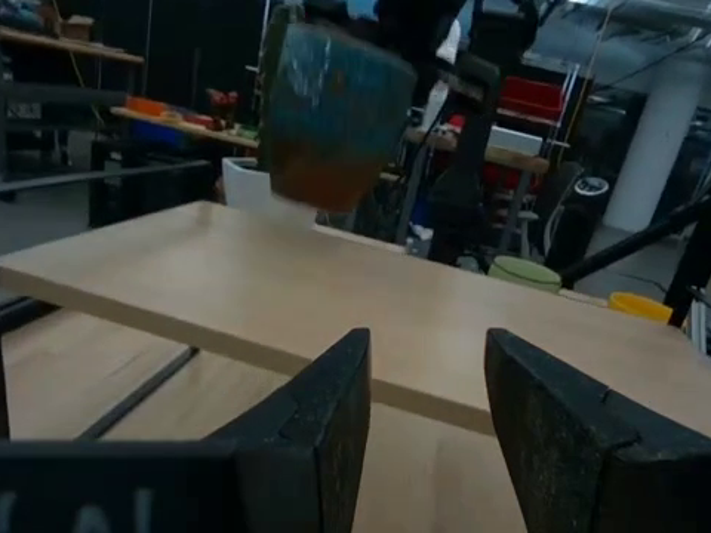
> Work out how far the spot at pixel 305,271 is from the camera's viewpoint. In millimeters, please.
308
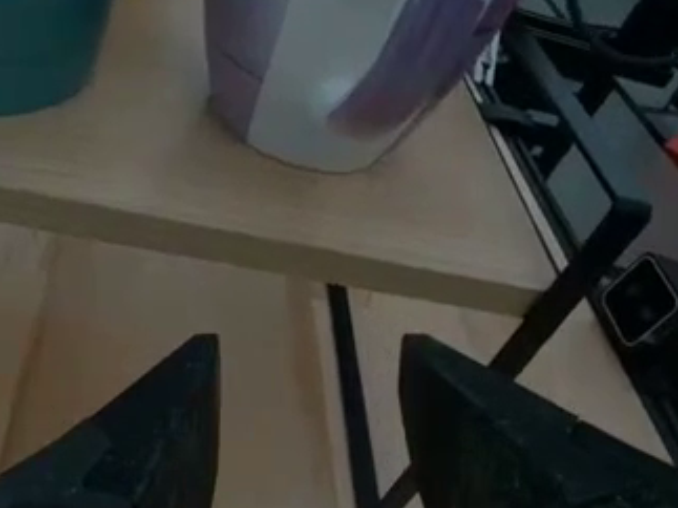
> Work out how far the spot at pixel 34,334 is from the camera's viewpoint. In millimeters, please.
294
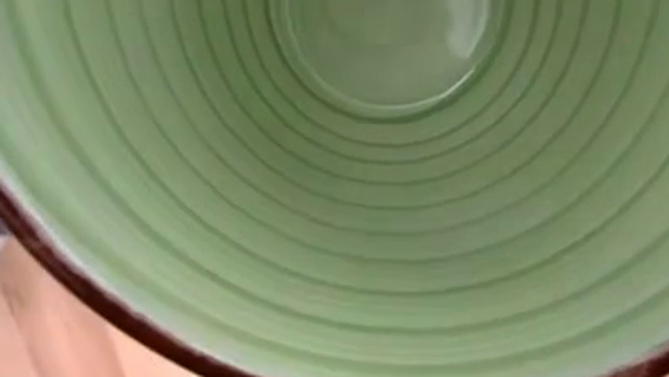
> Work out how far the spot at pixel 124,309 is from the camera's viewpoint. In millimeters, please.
62
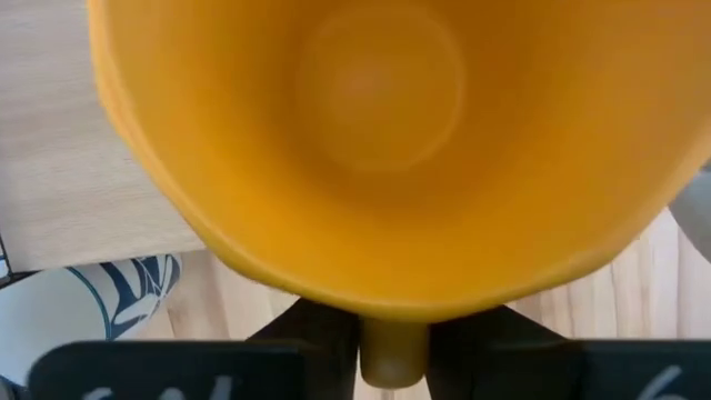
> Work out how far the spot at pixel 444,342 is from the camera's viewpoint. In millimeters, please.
72
